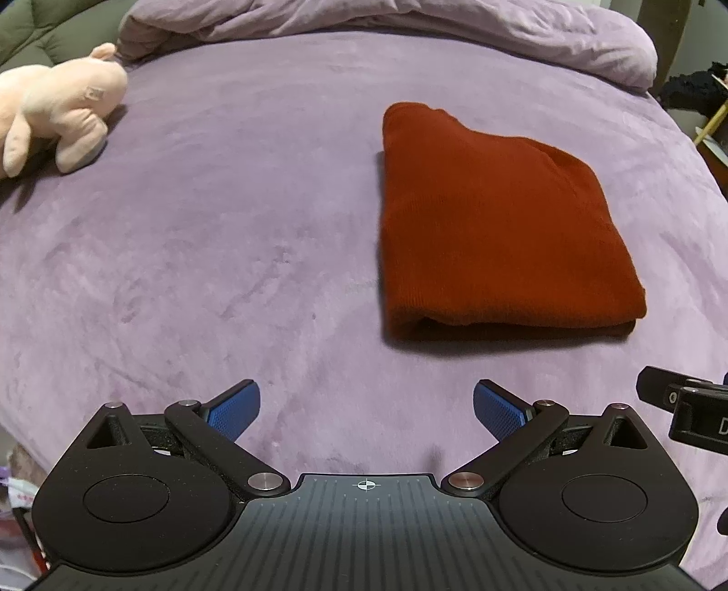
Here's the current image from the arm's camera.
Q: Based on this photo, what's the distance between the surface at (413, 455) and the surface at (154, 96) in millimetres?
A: 762 mm
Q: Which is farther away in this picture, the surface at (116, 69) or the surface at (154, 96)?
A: the surface at (154, 96)
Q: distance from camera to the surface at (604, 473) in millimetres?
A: 53 mm
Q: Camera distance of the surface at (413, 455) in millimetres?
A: 196 mm
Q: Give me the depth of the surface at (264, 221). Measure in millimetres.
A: 306 mm
